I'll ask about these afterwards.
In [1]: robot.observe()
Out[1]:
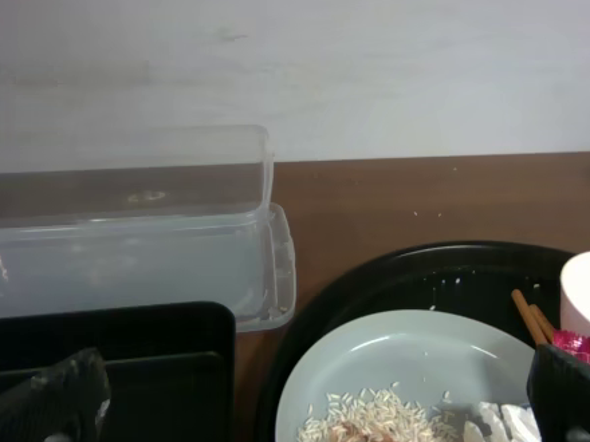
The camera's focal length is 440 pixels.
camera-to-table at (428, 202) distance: 20.3 in.
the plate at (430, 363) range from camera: 11.8 in.
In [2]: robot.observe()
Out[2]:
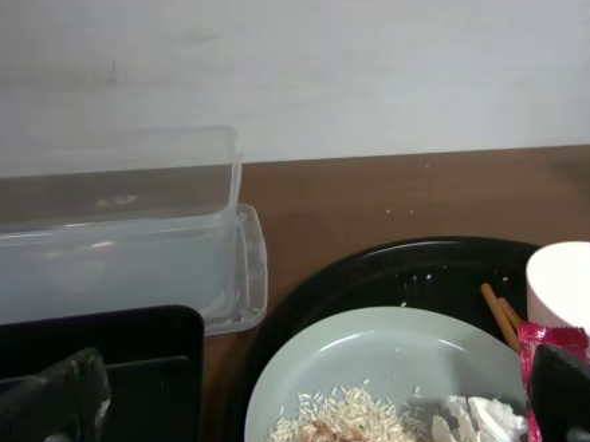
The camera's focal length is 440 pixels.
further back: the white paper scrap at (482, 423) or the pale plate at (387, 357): The pale plate.
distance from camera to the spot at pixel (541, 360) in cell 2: 3.5 in.
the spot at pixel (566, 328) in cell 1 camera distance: 11.5 in.
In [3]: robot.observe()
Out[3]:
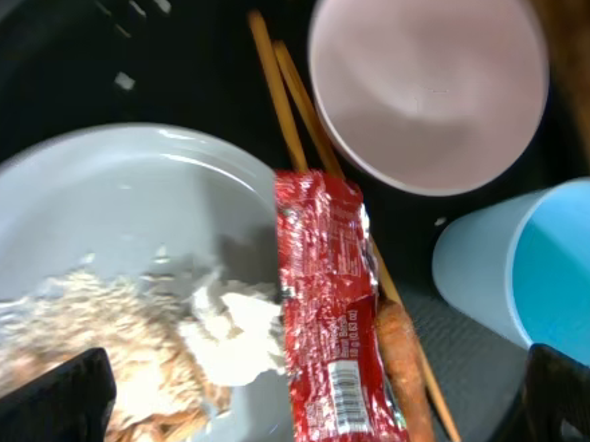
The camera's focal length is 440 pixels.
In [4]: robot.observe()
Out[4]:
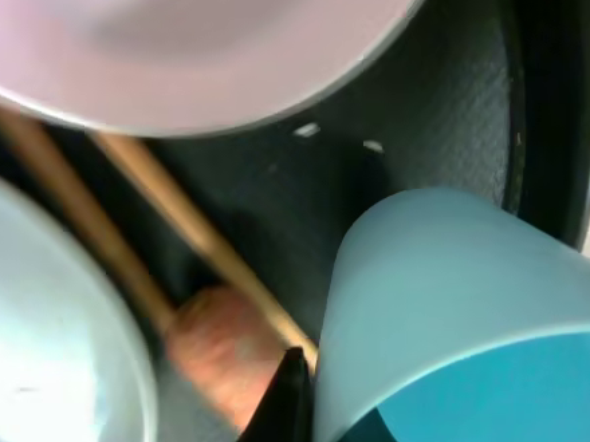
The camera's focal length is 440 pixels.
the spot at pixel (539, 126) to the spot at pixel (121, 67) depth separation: 2.2 in.
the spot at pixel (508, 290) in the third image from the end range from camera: 14.5 in.
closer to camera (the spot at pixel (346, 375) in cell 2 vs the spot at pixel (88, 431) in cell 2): The spot at pixel (88, 431) in cell 2.
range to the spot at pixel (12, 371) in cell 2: 12.0 in.
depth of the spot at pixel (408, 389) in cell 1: 11.1 in.
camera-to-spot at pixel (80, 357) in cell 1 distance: 3.5 in.
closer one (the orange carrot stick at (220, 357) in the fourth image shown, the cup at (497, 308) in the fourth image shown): The cup.
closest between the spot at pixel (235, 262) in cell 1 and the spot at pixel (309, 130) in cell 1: The spot at pixel (235, 262) in cell 1.
